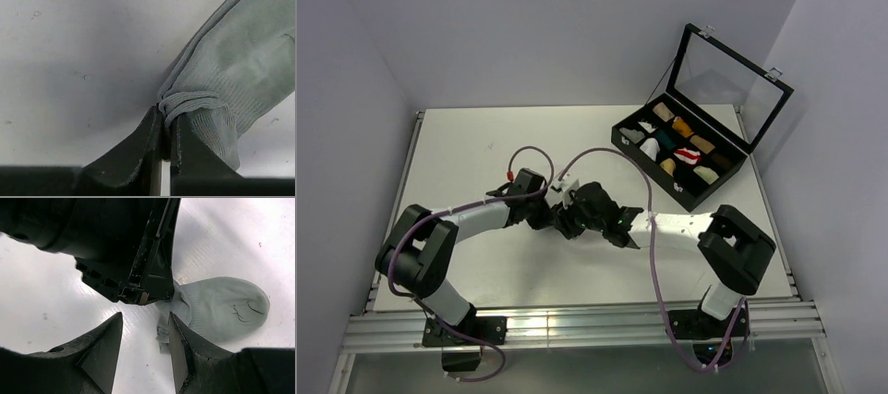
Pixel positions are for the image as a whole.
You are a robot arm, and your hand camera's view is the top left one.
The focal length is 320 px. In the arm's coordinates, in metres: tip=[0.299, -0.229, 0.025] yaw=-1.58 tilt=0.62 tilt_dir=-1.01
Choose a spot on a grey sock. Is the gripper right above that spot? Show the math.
Grey sock: at (264, 59)
Where the gripper would land: (157, 99)
Gap right in the picture ≈ 0.063 m
Gap up in the picture ≈ 0.010 m
Picture right, in the arm's axes = (cos(yaw), sin(yaw)) = (cos(-1.58), sin(-1.58)) = (-0.009, -1.000)
Picture up, in the arm's axes = (-sin(yaw), cos(yaw)) = (1.000, -0.009)
Move = gap right · picture right + gap up · picture up = 0.063 · (-0.009, -1.000) + 0.010 · (1.000, -0.009) = (0.009, -0.063) m
Target = tip + move = (0.299, -0.229) + (0.009, -0.063) = (0.308, -0.292) m
Distance to move = √(0.009² + (-0.063)²) = 0.064 m
Lined up (within 0.02 m)? 0.064 ≥ 0.02, so no
